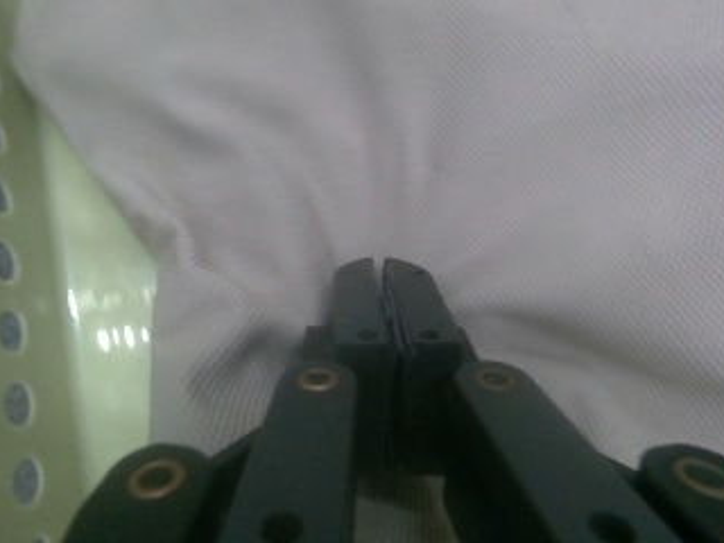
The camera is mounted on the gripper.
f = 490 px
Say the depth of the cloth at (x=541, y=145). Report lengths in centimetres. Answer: Approximately 10.1 centimetres.
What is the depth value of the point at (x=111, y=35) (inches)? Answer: Close to 3.8 inches.
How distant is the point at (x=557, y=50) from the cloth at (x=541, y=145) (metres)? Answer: The distance is about 0.019 metres.
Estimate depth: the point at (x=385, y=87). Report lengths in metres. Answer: Its depth is about 0.103 metres.
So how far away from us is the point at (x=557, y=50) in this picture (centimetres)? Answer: Roughly 10.1 centimetres from the viewpoint.
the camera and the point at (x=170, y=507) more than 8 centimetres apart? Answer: no
